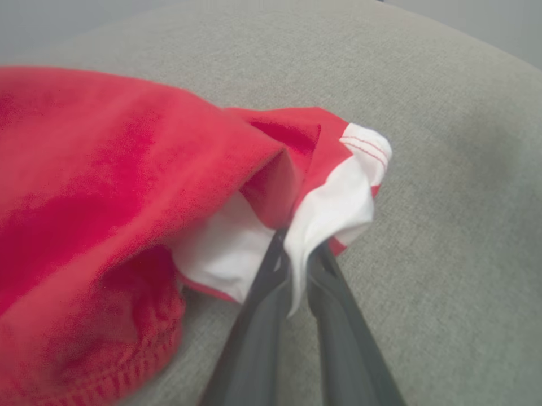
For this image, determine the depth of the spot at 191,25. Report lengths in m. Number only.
0.295
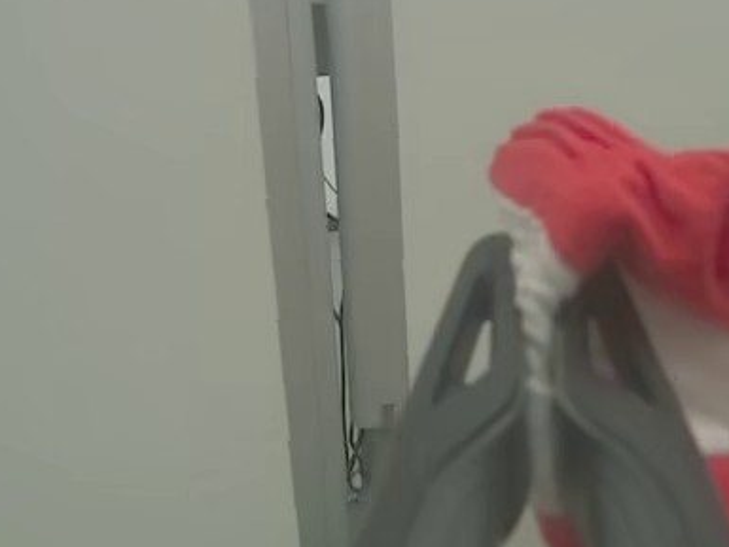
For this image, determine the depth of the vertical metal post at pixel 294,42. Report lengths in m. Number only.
0.512
